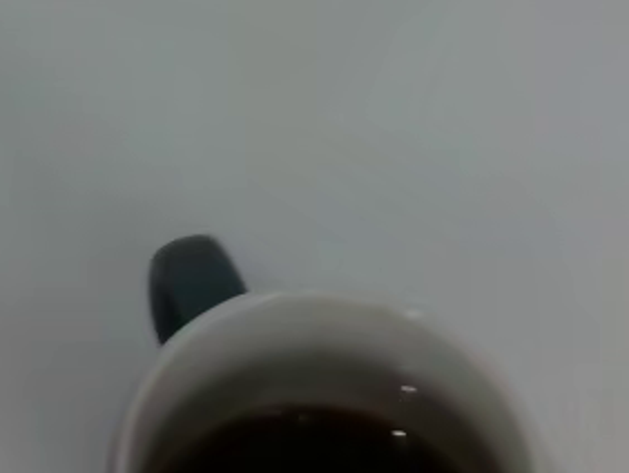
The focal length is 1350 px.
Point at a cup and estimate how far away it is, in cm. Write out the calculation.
Pixel: (320, 320)
Opposite edges: (123, 429), (523, 429)
Size in the image = 523 - 123 = 400 px
Real size ≈ 8.0 cm
Depth = focal length * real size / size in the image = 1350 * 8.0 / 400 = 27.0 cm
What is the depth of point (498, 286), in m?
0.375
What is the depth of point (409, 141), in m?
0.408
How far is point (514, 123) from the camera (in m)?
0.413
